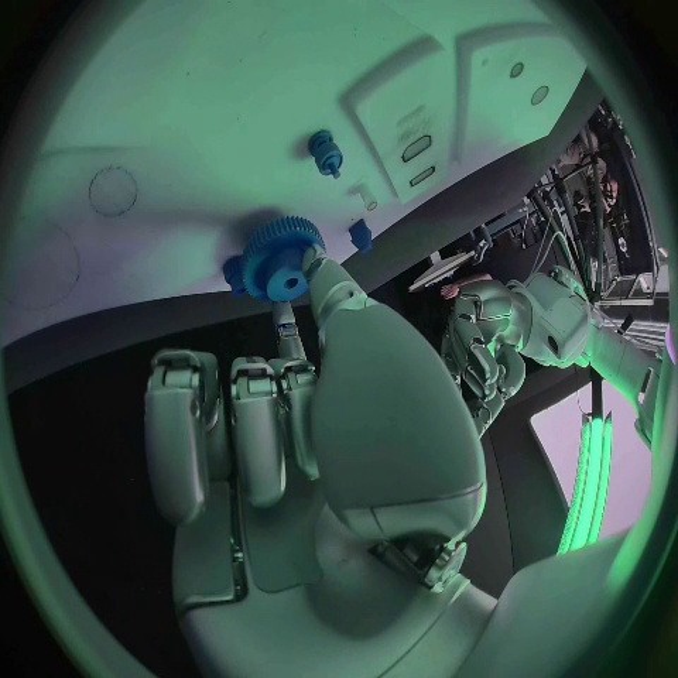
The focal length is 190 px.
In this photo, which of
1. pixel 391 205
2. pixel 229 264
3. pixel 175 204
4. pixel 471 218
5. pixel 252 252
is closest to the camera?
pixel 175 204

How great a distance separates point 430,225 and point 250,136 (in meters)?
0.31

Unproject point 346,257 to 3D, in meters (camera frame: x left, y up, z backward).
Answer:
(-0.018, 0.090, -0.258)

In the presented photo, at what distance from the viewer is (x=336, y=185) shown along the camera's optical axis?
11.9 cm

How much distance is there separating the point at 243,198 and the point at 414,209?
0.663 feet

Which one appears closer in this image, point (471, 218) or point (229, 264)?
point (229, 264)

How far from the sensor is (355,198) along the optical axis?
0.14 meters

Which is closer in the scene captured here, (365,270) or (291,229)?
(291,229)

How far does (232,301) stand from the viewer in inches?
8.37

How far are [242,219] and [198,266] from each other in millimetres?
46

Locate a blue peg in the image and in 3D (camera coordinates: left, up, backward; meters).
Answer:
(326,151), at (0.003, 0.074, -0.078)

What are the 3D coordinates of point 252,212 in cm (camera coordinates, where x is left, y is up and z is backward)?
(5.1, 6.3, -10.4)

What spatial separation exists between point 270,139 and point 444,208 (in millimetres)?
270

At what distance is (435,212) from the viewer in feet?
0.78

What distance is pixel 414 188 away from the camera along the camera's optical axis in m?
0.14

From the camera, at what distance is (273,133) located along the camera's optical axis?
6.5 cm

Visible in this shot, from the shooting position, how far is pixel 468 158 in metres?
0.12

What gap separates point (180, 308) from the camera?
0.15 metres

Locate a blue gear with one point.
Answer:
[274,259]
